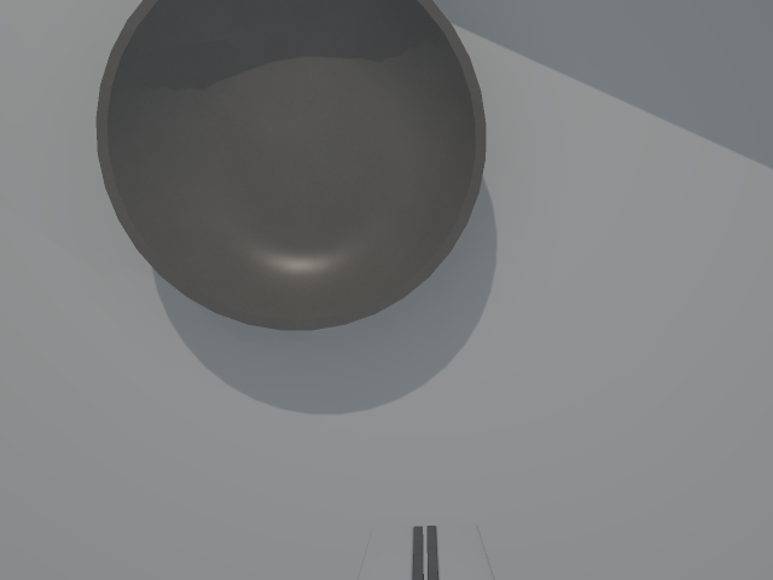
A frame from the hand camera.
Seen from the wrist camera, point (627, 17) is offset from the fingertips by 6 centimetres right.
The depth of the bowl located at (291, 151) is 19 centimetres.
Point (614, 337) is at a depth of 20 centimetres.
